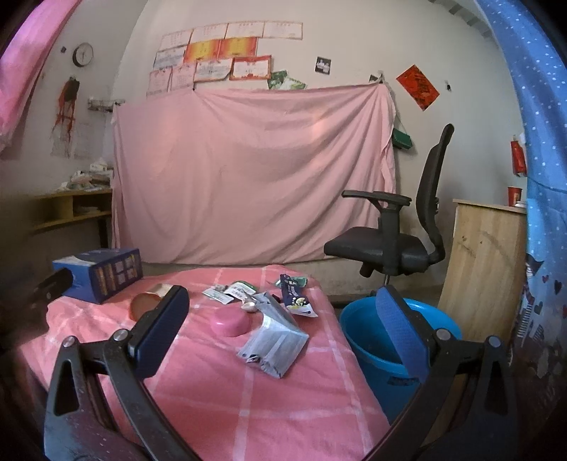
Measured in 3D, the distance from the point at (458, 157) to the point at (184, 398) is 201.7 cm.
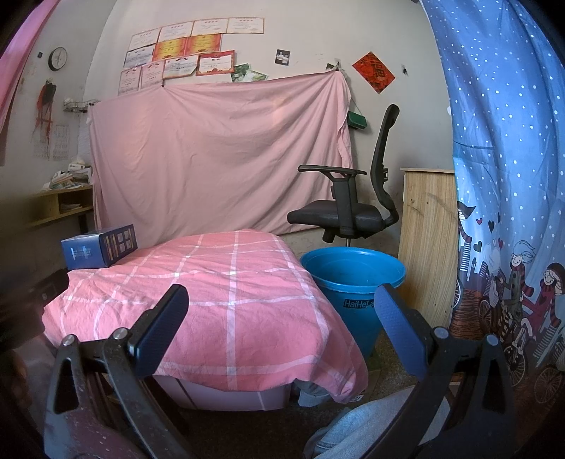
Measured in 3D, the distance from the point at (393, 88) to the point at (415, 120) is 34.3 cm.
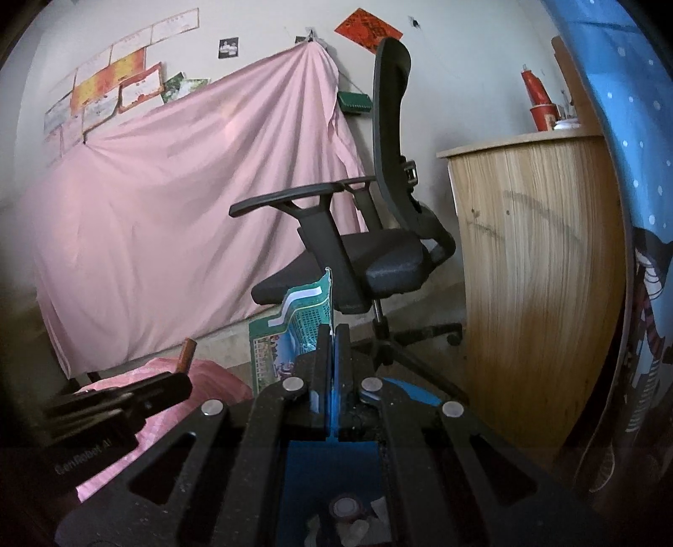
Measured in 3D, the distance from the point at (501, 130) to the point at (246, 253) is 179.4 cm.
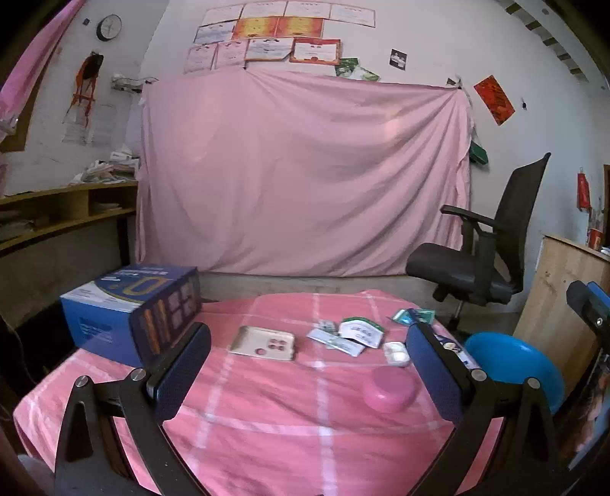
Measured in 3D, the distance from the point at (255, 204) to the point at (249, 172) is 16.7 cm.
